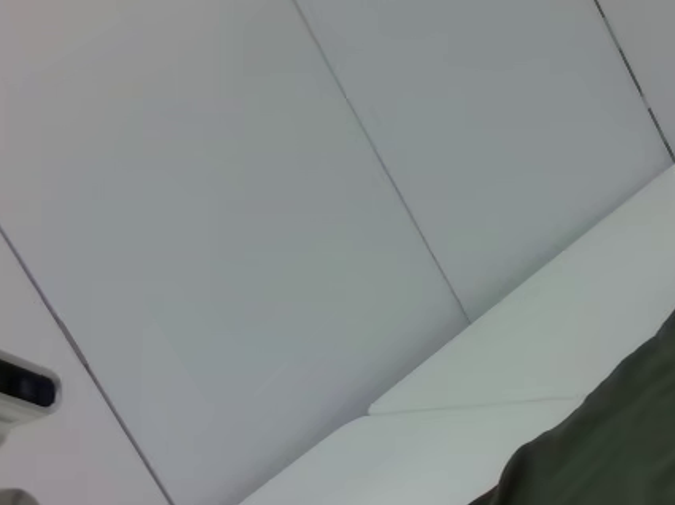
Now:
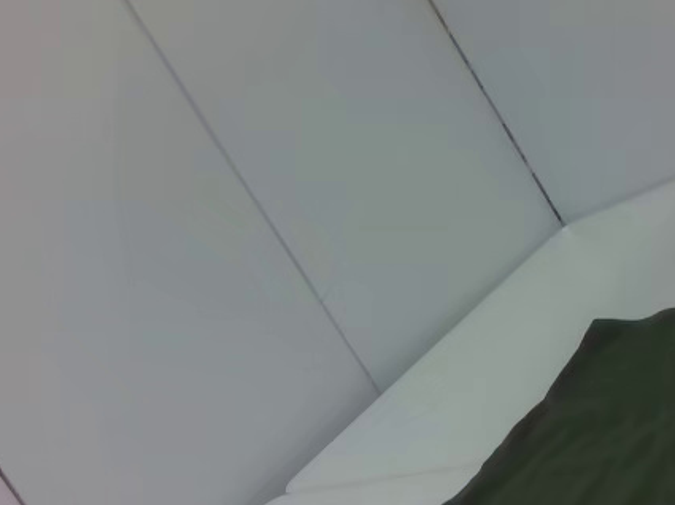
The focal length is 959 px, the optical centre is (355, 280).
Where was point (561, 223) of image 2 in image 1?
[673, 159]
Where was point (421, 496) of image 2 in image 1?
[516, 425]
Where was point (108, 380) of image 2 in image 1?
[198, 287]
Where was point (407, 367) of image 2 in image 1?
[499, 299]
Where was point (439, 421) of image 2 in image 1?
[535, 353]
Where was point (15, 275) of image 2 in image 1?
[111, 174]
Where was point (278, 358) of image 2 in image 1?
[368, 279]
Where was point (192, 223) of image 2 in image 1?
[290, 134]
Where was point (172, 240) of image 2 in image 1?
[268, 150]
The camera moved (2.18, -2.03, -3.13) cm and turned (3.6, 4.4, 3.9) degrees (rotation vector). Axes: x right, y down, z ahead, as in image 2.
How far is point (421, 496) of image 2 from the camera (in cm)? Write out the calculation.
In image 1: (516, 425)
Lens distortion: small
With the camera's turn undone = (516, 425) rotated by (-3.6, -4.4, -3.9) degrees = (454, 477)
Disparity in x = 454 - 421 = 33 px
Pixels from centre = 454 - 355 = 99 px
Depth = (focal length * move right - pixels from centre * move ahead) / disparity = (959 * 2.18 - 99 * (-3.13)) / 33 = (2090.62 - (-309.87)) / 33 = 2400.49 / 33 = 72.7 cm
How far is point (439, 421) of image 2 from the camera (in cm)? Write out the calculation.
In image 1: (535, 353)
Lens distortion: small
With the camera's turn undone = (535, 353) rotated by (-3.6, -4.4, -3.9) degrees = (467, 403)
Disparity in x = 467 - 439 = 28 px
Pixels from centre = 467 - 355 = 112 px
Depth = (focal length * move right - pixels from centre * move ahead) / disparity = (959 * 2.18 - 112 * (-3.13)) / 28 = (2090.62 - (-350.56)) / 28 = 2441.18 / 28 = 87.2 cm
